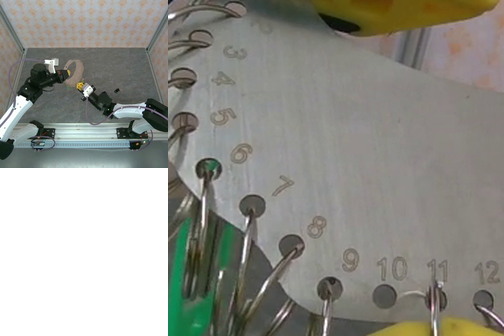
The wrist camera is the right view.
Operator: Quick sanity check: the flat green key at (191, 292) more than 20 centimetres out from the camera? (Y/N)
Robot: N
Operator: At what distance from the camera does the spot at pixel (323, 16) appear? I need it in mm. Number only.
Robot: 132
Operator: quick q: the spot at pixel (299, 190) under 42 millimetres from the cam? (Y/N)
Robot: N
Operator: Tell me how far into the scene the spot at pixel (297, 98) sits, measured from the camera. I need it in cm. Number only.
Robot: 10.2
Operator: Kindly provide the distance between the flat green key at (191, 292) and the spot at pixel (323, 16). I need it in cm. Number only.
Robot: 7.1
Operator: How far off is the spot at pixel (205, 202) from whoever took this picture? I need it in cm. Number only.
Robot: 9.3
